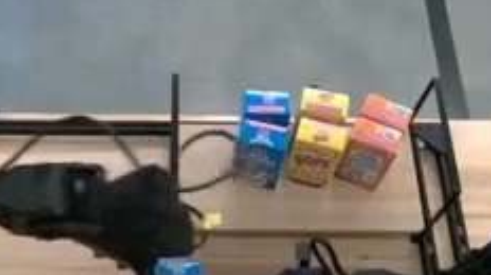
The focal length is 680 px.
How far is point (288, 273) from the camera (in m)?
0.931
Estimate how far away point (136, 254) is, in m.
0.797
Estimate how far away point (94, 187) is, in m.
0.723
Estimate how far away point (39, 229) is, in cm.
69.1
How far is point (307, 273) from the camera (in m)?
0.863
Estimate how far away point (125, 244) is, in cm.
77.6
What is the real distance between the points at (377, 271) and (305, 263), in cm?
12.5
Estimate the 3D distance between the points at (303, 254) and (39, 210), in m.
0.410
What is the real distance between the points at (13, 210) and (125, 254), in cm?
16.2
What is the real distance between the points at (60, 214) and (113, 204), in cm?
6.0
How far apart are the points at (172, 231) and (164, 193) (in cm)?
7.1
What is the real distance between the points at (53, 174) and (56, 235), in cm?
6.4
